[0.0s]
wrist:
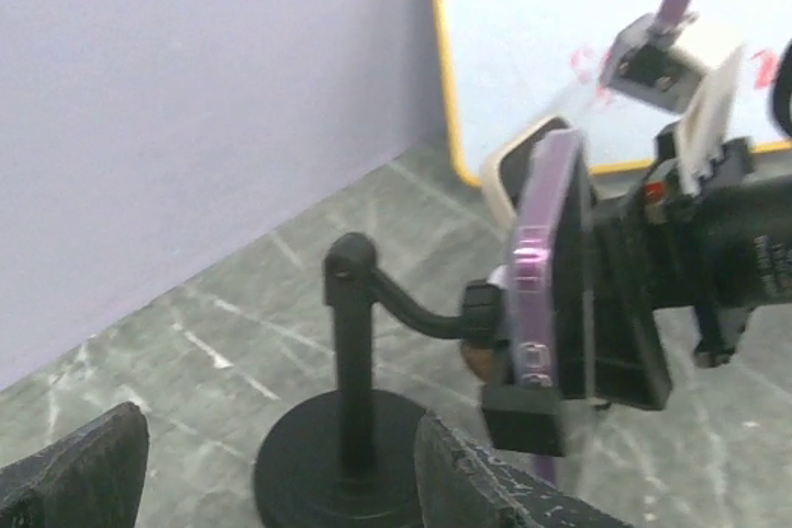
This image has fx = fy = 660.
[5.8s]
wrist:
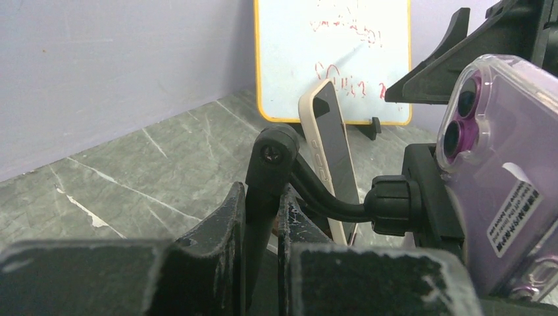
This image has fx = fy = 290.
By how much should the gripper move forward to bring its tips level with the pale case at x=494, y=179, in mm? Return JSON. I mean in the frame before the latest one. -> {"result_mm": 186}
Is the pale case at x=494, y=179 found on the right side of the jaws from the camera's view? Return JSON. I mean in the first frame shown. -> {"result": true}
